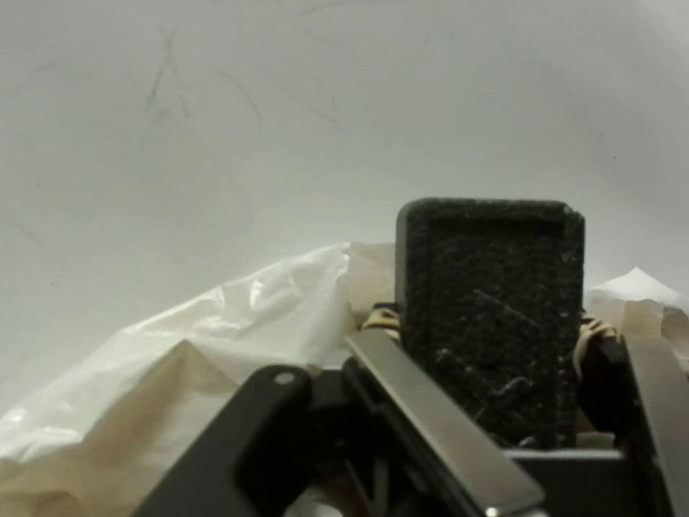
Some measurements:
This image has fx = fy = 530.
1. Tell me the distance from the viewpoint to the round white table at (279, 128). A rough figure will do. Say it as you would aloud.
two hundred thirty millimetres
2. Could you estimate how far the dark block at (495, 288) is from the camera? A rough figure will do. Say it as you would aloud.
one hundred forty-eight millimetres
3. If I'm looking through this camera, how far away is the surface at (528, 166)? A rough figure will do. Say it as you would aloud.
two hundred seventy millimetres
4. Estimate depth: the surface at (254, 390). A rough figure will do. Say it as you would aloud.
one hundred ten millimetres
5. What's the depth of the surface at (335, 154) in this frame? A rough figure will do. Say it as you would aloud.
two hundred thirty-seven millimetres
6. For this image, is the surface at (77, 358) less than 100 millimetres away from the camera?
no
